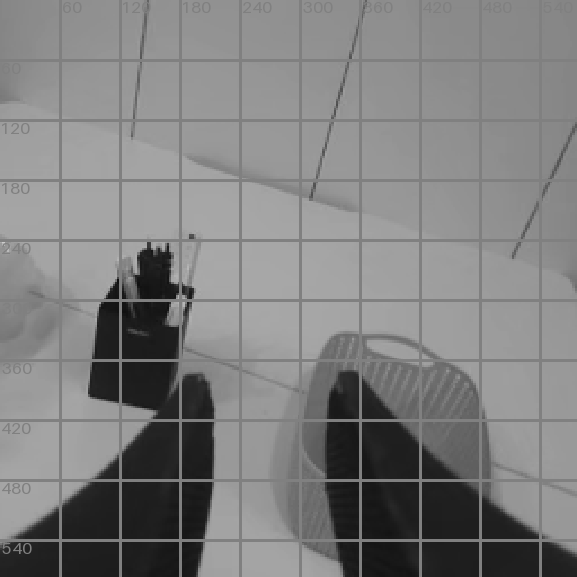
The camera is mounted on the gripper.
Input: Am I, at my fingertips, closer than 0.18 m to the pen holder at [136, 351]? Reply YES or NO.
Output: NO
